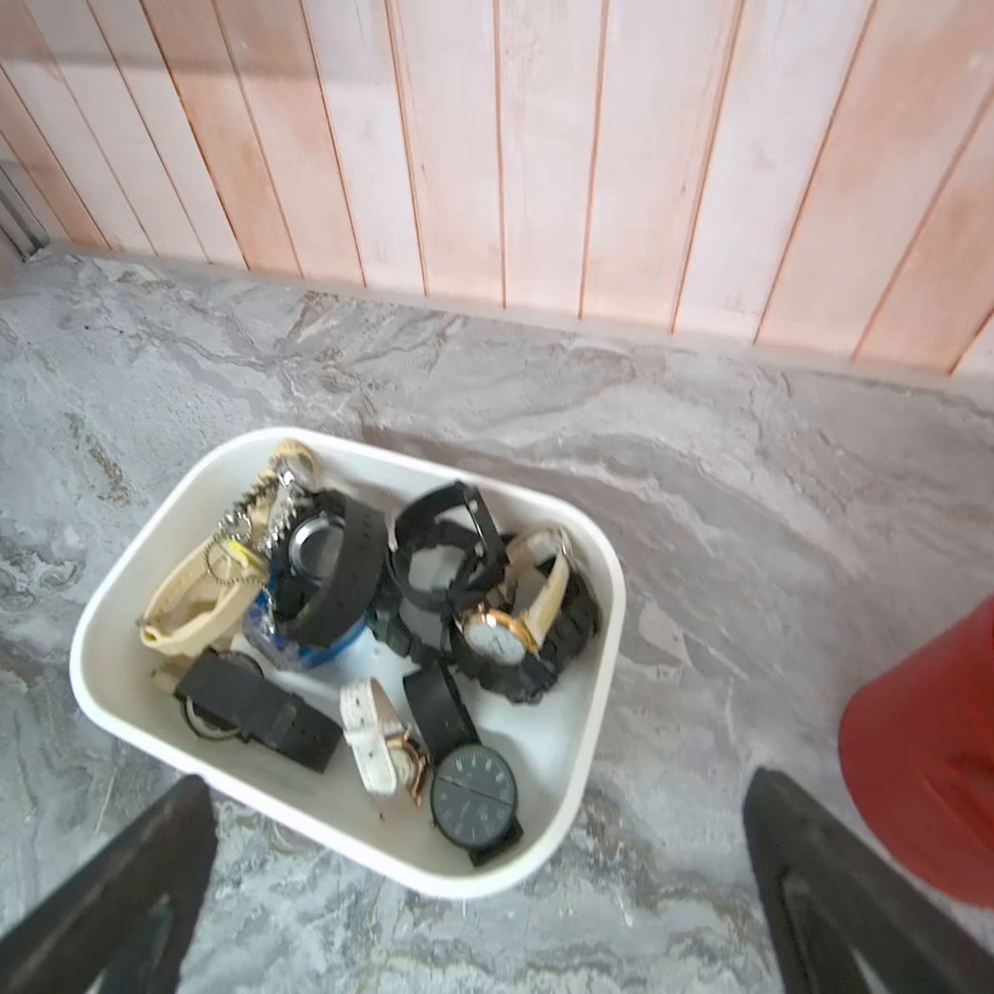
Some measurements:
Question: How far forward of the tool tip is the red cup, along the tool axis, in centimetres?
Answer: 6.2 cm.

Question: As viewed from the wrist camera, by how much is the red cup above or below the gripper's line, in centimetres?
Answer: Down by 8.6 cm.

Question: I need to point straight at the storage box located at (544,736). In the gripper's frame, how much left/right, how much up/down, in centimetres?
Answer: Right by 2.7 cm and down by 13.8 cm.

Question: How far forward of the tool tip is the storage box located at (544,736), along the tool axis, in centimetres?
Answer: 13.5 cm.

